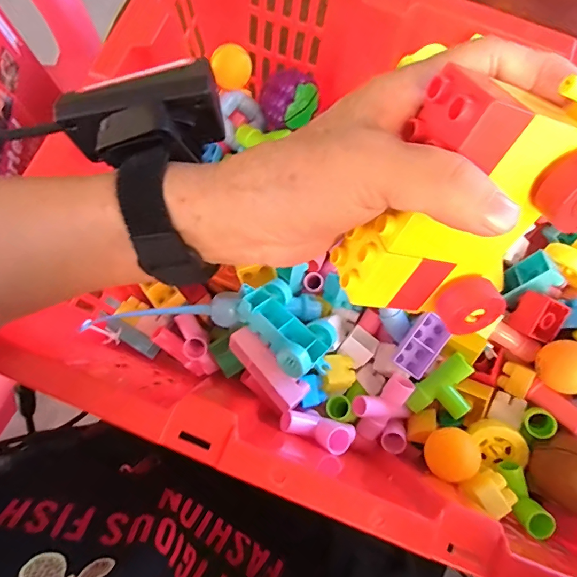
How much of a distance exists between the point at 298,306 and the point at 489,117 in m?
0.227

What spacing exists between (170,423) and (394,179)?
171 millimetres

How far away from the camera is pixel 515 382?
0.330m

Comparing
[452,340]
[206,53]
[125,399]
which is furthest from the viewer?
[206,53]

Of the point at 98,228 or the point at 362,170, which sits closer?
the point at 362,170

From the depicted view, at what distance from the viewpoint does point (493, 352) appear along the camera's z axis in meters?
0.341

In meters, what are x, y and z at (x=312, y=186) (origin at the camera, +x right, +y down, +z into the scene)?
(0.008, -0.036, 0.150)

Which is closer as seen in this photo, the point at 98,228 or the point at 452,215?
the point at 452,215

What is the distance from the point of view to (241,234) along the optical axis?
0.564ft

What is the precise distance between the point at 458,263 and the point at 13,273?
0.199 meters

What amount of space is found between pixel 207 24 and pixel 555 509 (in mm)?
464

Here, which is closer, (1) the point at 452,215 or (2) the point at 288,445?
(1) the point at 452,215

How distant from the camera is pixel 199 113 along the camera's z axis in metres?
0.189

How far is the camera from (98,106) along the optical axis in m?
0.182

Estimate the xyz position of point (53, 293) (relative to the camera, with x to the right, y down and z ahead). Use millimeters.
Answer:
(-117, 3, 205)

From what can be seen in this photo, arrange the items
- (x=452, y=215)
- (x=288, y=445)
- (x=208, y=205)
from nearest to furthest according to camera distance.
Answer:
1. (x=452, y=215)
2. (x=208, y=205)
3. (x=288, y=445)

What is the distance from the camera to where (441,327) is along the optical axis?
1.074ft

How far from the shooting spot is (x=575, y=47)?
0.308 m

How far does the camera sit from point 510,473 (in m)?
0.299

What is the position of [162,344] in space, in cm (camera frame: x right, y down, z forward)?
(-10.8, 4.8, 35.5)

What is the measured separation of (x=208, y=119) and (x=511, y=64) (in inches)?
4.94

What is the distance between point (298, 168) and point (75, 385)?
16.9 centimetres

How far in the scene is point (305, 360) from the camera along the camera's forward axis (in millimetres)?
290
